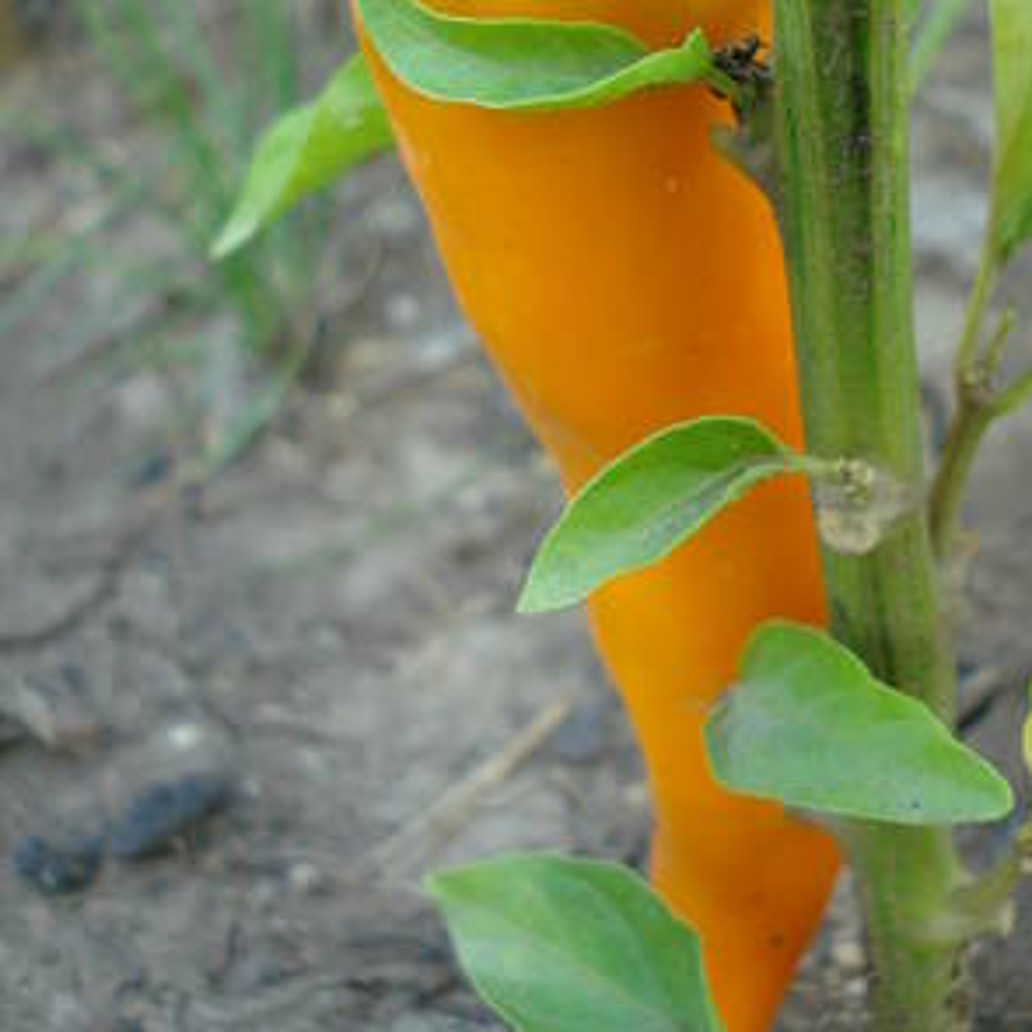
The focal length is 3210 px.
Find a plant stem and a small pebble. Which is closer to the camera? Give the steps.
Plant stem: at (862, 376), depth ≈ 30.2 cm
Small pebble: at (169, 813), depth ≈ 41.4 cm
Comparison: 30.2 < 41.4
Answer: plant stem
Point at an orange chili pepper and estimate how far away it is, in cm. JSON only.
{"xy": [624, 323], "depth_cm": 31.6}
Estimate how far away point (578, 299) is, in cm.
31.4
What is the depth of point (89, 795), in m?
0.42
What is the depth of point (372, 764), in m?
0.43
